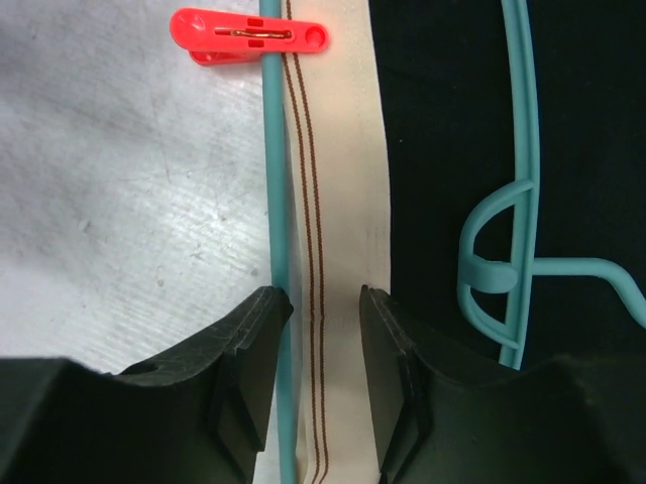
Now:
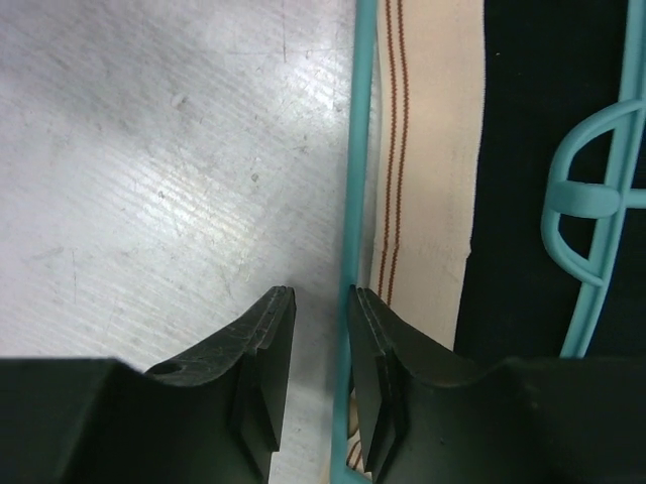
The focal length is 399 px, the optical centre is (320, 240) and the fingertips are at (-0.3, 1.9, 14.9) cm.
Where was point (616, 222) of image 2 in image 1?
[524, 289]
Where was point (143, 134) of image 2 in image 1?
[59, 256]
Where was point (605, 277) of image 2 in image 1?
[520, 341]
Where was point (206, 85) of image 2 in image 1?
[105, 209]
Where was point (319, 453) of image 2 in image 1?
out of view
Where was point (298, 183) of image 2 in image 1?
[198, 284]
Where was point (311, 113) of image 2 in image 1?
[200, 224]
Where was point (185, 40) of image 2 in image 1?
[81, 174]
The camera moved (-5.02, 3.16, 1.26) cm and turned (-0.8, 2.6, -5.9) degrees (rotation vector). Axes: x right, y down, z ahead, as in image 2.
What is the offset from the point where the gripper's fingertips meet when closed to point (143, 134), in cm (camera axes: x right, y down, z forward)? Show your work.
Match in image 1: (59, 256)
Lens distortion: small
Corrected for the turn = (59, 256) rotated by (0.8, -2.6, 5.9) degrees = (32, 222)
Parallax in x = 32 - 143 = -111 px
Pixels from centre = 32 - 320 = -288 px
Depth = (focal length * move right - pixels from centre * move ahead) / parallax = (399 * (-5.02) - (-288) * 1.26) / (-111) = (-2002.98 - (-362.88)) / (-111) = -1640.1 / (-111) = 14.8 cm
Right of the camera = (x - centre x) * depth / focal length = (143 - 320) * 14.8 / 399 = -6.6 cm
Down from the camera = (y - centre y) * depth / focal length = (134 - 240) * 14.8 / 399 = -3.9 cm
From the fingertips = (right, down, depth) - fingertips = (-6.6, -3.9, 14.8) - (-0.3, 1.9, 14.9) = (-6.3, -5.8, -0.1) cm
Would closing now pinch that exact spot? no
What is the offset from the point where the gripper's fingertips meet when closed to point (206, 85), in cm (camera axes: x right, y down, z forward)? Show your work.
Match in image 1: (105, 209)
Lens distortion: small
Corrected for the turn = (105, 209) rotated by (0.8, -2.6, 5.9) degrees = (85, 179)
Parallax in x = 85 - 206 = -121 px
Pixels from centre = 85 - 320 = -235 px
Depth = (focal length * move right - pixels from centre * move ahead) / parallax = (399 * (-5.02) - (-235) * 1.26) / (-121) = (-2002.98 - (-296.1)) / (-121) = -1706.88 / (-121) = 14.1 cm
Right of the camera = (x - centre x) * depth / focal length = (206 - 320) * 14.1 / 399 = -4.0 cm
Down from the camera = (y - centre y) * depth / focal length = (85 - 240) * 14.1 / 399 = -5.5 cm
From the fingertips = (right, down, depth) - fingertips = (-4.0, -5.5, 14.1) - (-0.3, 1.9, 14.9) = (-3.7, -7.4, -0.8) cm
Would closing now pinch that exact spot? no
